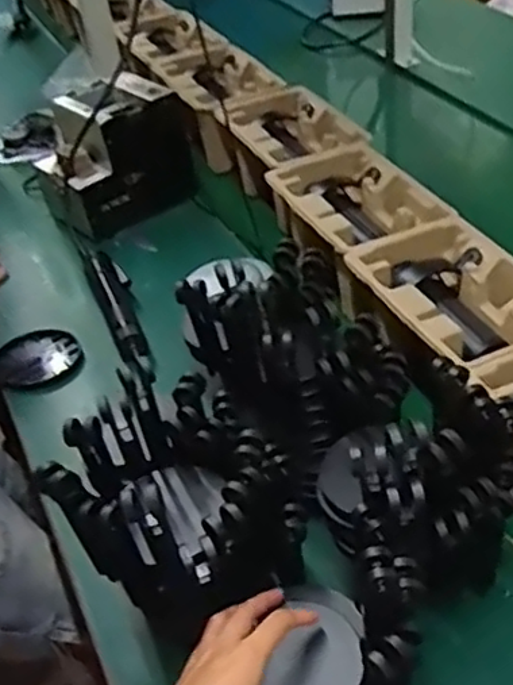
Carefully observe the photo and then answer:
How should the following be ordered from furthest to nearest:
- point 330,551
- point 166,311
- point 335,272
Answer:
point 166,311 > point 335,272 > point 330,551

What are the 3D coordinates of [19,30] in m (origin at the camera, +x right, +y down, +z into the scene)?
(-0.491, -0.640, 1.828)

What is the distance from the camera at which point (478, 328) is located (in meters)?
0.79

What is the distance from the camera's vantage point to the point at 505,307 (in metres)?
0.78

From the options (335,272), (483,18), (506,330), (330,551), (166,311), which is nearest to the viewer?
(330,551)

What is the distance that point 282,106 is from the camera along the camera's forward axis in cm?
117.4

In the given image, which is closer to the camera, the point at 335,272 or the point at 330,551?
the point at 330,551

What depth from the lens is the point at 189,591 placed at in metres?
0.57

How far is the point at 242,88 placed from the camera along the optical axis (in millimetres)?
1274

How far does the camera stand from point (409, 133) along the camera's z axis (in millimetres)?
1674

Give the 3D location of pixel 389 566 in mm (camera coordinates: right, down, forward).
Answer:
(80, 135, 451)

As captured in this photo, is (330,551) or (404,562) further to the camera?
(330,551)

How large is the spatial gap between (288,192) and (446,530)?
553mm

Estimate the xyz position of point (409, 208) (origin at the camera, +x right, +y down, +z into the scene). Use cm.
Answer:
(18.2, -15.3, 94.3)

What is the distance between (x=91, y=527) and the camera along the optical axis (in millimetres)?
493

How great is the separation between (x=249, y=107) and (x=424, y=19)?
2.245 ft

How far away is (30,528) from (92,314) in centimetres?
29.6

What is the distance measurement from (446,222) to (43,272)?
0.54 meters

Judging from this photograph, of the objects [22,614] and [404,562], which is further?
[22,614]

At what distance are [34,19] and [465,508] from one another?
1694 mm

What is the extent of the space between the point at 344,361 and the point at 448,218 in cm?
31.3

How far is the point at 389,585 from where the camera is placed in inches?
17.57

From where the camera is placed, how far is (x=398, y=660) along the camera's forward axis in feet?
1.44
